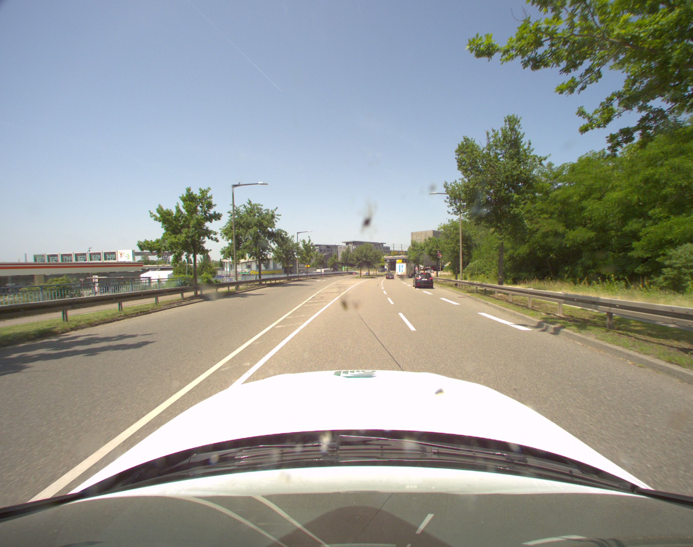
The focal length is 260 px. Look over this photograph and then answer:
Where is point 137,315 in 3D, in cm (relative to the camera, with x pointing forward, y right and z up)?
(946, -781, -156)

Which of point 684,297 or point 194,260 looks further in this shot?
point 194,260

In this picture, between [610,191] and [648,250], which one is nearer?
[648,250]

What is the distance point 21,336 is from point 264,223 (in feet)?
73.5

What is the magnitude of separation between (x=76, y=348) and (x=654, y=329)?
12.6 metres

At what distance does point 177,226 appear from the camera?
14847 millimetres

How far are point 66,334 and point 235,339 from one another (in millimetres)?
4732

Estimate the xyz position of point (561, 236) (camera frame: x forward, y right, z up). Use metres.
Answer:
(19.31, 15.66, 2.61)

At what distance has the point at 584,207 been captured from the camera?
17.7 metres

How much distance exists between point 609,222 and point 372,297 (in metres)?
18.9

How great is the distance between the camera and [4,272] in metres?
15.8

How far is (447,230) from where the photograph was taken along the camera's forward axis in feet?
82.3

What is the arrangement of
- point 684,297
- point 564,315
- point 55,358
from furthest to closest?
point 684,297
point 564,315
point 55,358

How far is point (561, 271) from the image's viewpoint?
65.6 ft

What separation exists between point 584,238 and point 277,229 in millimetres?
25810

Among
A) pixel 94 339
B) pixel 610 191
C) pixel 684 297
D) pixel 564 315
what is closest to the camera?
pixel 94 339

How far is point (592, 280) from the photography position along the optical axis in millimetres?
17533

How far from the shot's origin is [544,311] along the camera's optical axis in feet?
28.8

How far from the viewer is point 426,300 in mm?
14542

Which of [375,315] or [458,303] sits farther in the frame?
[458,303]

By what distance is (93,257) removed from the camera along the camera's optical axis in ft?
79.4

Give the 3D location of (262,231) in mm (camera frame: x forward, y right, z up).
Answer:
(27199, -9371, 4212)

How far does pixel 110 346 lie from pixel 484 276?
32.2 m
